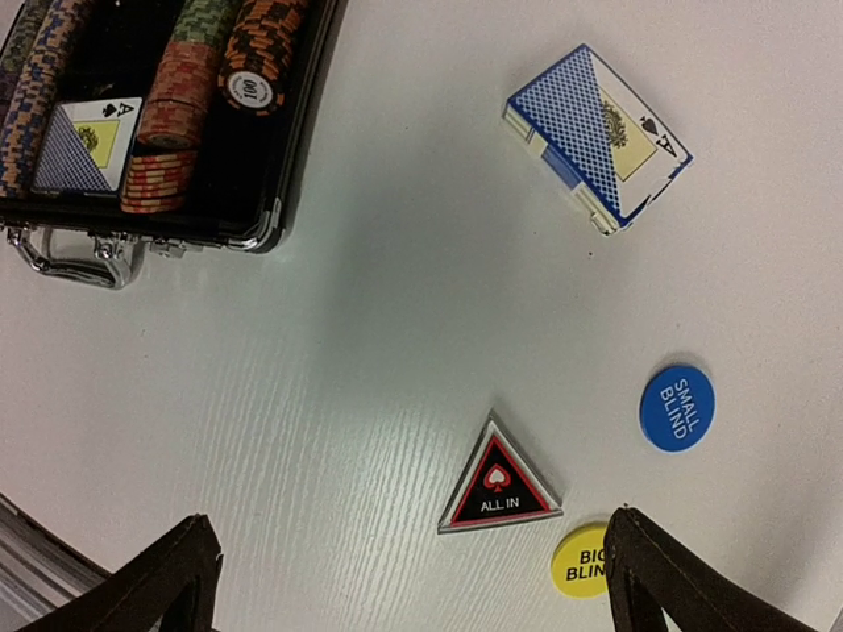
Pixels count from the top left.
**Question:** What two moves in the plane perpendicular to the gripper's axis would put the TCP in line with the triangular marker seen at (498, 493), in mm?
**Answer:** Right by 48 millimetres, then down by 97 millimetres.

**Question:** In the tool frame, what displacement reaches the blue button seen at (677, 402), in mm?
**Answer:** Right by 152 millimetres, then down by 54 millimetres, then forward by 116 millimetres.

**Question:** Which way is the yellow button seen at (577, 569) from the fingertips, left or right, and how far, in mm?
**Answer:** Right by 99 millimetres.

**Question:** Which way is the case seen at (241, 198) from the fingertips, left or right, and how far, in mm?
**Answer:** Left by 88 millimetres.

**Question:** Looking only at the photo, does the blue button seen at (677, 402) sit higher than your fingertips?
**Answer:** Yes.

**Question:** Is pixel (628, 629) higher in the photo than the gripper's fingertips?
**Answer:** No.

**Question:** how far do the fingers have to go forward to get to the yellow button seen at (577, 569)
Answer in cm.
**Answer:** 7.5 centimetres.

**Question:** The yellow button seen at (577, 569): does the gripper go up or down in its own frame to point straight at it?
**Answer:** Down.

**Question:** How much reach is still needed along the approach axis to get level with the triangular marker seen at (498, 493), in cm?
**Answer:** 10.0 centimetres.

